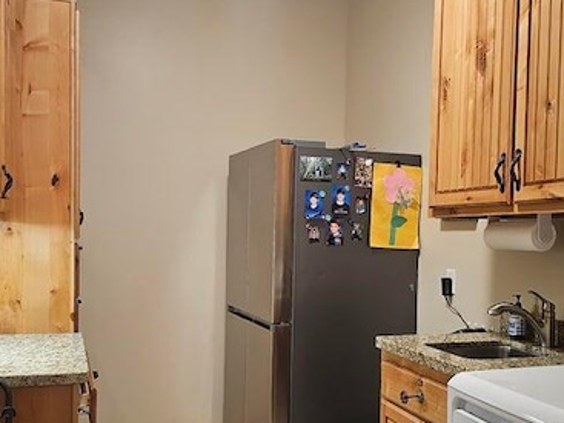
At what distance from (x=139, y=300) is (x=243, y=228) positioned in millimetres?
834

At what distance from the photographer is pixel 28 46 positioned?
9.68ft

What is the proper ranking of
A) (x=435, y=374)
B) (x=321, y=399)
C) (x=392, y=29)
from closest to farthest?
(x=435, y=374), (x=321, y=399), (x=392, y=29)

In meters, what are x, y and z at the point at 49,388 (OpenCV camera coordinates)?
(-0.77, 0.58, 2.21)

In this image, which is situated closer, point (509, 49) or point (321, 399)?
point (509, 49)

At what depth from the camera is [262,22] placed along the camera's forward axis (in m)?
4.40

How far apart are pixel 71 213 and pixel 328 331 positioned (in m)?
1.35

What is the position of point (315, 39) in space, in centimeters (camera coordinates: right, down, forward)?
(22, -111, 451)

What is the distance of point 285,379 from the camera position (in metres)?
3.30

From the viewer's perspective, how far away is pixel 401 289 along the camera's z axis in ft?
11.4

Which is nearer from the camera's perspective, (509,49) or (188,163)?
(509,49)

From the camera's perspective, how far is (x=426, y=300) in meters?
3.42

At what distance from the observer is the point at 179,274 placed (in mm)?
4162

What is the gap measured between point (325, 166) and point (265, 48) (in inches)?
53.8

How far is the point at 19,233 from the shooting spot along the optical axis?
293cm

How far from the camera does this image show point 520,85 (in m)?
2.19

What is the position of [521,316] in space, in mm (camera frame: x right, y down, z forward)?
(914, 398, 2531)

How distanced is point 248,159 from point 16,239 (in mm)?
1335

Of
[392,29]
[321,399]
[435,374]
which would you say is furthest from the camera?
[392,29]

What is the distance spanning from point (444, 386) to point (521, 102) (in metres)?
0.95

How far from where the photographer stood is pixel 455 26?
8.45 feet

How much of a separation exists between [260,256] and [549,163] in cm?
176

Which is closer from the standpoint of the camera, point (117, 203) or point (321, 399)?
point (321, 399)
